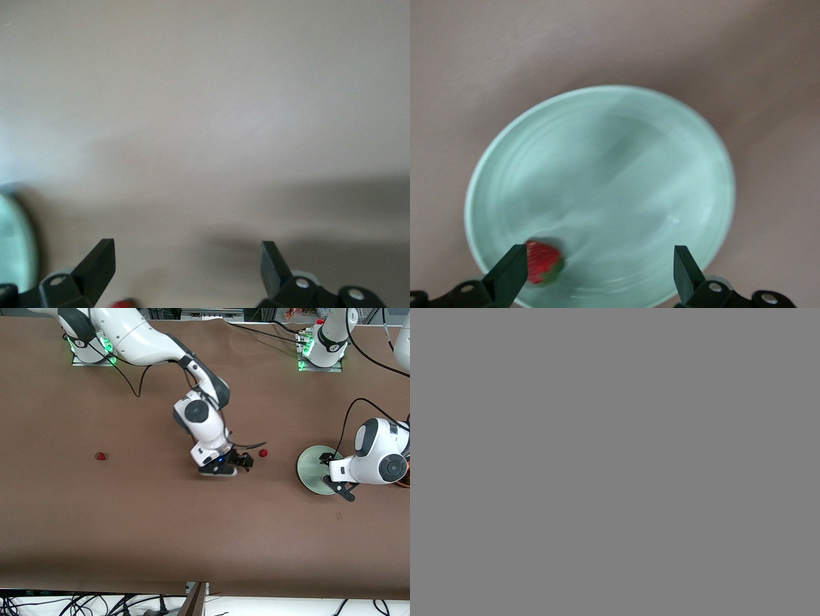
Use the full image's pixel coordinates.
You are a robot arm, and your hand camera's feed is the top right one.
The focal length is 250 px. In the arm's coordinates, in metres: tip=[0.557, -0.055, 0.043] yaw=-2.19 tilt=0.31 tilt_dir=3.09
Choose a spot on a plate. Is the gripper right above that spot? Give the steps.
Plate: at (621, 154)
Where the gripper would land: (594, 214)
Offset right in the image ≈ 0.023 m
Offset up in the image ≈ 0.051 m
Image right, in the arm's axes = (cos(yaw), sin(yaw)) = (cos(-2.19), sin(-2.19)) = (-0.580, -0.814)
Image up, in the arm's axes = (-sin(yaw), cos(yaw)) = (0.814, -0.580)
Move = offset right * image right + offset up * image up = 0.023 * (-0.580, -0.814) + 0.051 * (0.814, -0.580) = (0.028, -0.048) m
New position = tip + move = (0.557, -0.055) + (0.028, -0.048) = (0.585, -0.103) m
Length of the move = sqrt(0.028^2 + (-0.048)^2) = 0.056 m
Lined up (within 0.02 m)? 0.056 >= 0.02, so no
